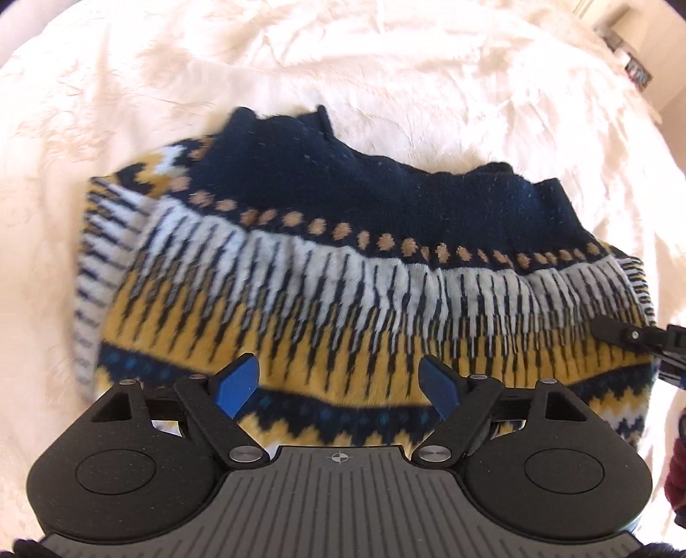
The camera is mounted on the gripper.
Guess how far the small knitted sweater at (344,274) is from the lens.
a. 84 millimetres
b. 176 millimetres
b. 176 millimetres

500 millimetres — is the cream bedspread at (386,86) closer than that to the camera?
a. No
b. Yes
b. Yes

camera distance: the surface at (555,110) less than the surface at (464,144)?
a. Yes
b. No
b. No

